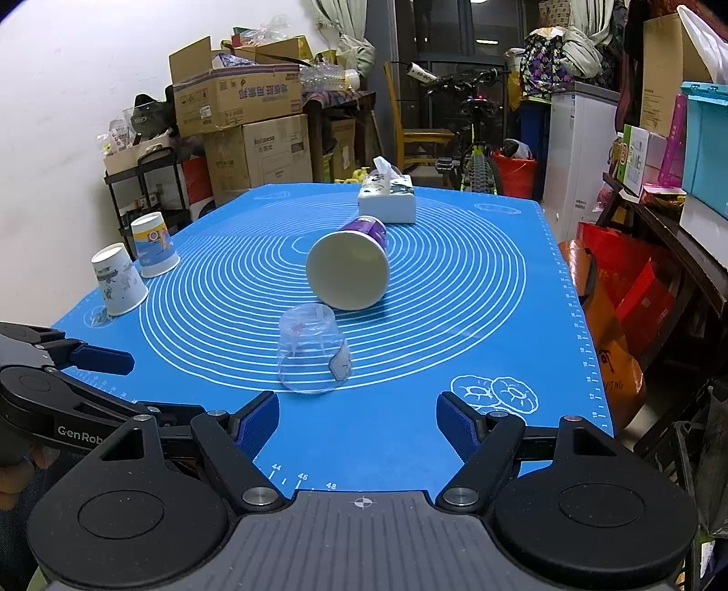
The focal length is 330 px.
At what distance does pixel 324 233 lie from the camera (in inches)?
19.91

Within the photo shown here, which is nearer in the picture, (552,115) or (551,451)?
(551,451)

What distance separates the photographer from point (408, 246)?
45.3 centimetres

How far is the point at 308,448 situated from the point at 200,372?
0.129 metres

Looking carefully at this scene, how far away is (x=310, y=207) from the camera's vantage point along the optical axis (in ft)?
2.035

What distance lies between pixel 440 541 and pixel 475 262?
1.305 feet

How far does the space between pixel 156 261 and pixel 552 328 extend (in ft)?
1.674

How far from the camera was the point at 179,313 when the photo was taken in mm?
354

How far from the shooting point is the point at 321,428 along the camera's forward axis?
0.225 metres

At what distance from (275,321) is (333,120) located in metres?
1.566

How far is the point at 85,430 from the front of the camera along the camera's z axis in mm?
96

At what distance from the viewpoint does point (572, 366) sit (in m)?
0.251

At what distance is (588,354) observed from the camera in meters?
0.260

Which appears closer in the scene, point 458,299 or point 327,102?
point 458,299

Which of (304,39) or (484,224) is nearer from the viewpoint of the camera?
(484,224)

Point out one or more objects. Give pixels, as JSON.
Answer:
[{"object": "bicycle", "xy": [473, 150]}]

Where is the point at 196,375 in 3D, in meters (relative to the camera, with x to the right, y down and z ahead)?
(-0.144, 0.048, 0.272)

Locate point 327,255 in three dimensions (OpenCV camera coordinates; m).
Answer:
(-0.031, -0.060, 0.311)
